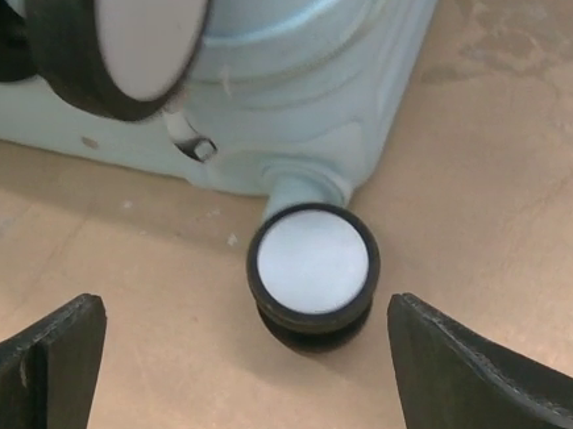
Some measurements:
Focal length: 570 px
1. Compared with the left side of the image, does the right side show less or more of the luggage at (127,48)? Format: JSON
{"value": "less"}
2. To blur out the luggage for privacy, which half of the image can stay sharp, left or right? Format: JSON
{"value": "right"}
